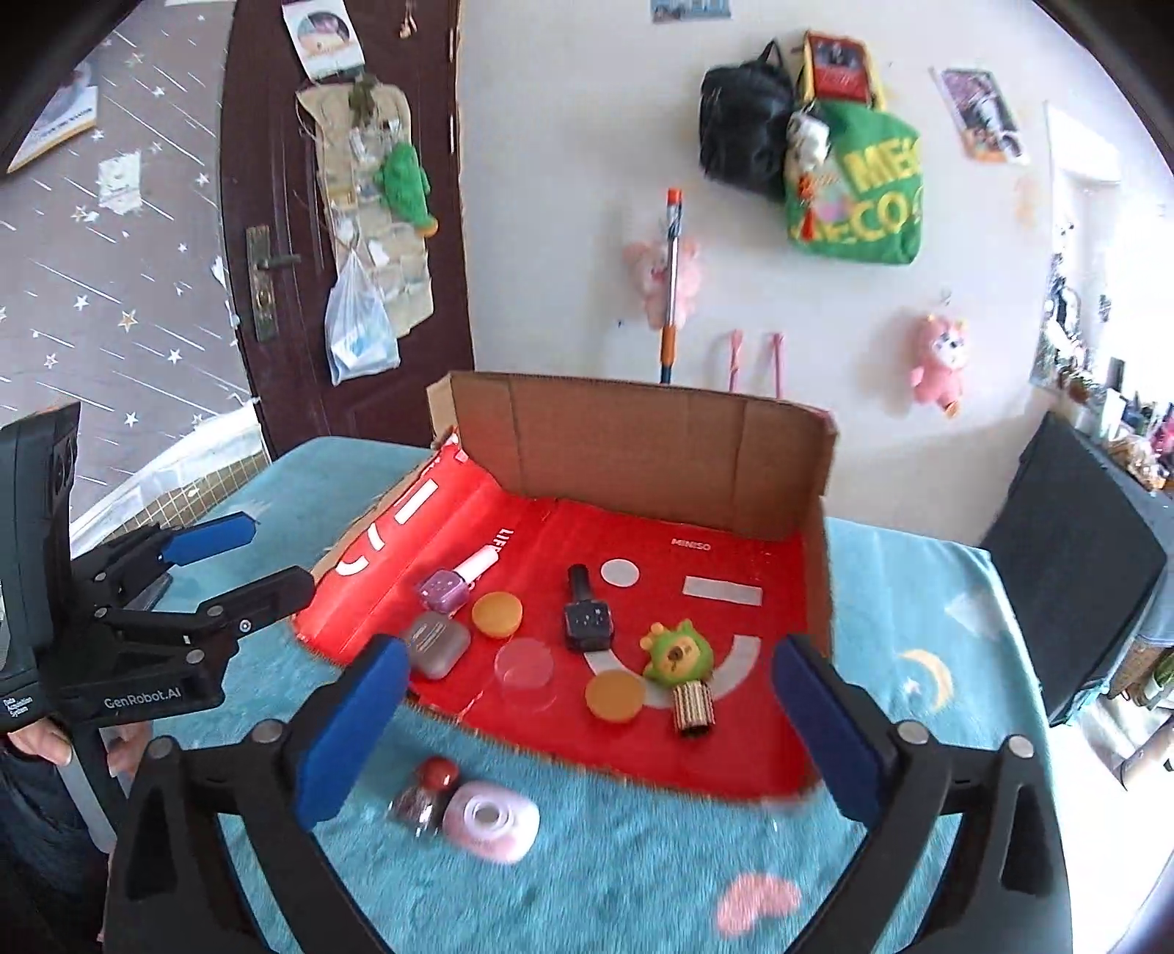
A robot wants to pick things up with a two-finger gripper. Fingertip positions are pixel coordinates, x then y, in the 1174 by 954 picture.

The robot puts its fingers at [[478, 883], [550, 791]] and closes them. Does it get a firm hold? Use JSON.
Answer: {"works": true}

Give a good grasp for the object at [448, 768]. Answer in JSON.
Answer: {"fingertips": [[445, 859], [497, 772]]}

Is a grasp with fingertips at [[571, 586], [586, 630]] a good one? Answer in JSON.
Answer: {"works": false, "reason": "too_narrow"}

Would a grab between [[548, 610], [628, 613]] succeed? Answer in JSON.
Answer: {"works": true}

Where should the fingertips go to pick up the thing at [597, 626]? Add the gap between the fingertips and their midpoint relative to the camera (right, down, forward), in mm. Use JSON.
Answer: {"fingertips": [[550, 614], [619, 605]], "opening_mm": 52, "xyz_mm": [-3, 76, 336]}

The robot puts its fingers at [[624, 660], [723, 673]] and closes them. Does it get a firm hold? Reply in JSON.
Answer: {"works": true}

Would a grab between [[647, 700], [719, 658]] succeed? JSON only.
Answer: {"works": true}

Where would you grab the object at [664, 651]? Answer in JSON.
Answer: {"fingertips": [[632, 684], [722, 669]]}

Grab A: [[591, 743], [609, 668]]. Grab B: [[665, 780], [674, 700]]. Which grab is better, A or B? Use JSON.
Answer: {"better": "A", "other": "misses"}

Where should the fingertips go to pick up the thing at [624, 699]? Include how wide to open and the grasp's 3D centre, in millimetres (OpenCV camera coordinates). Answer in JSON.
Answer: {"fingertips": [[593, 663], [632, 756]], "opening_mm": 76, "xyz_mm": [15, 128, 272]}

